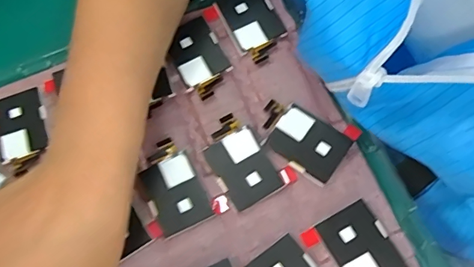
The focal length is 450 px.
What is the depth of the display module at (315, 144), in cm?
29.0
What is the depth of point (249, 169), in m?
0.286
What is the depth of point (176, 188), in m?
0.286
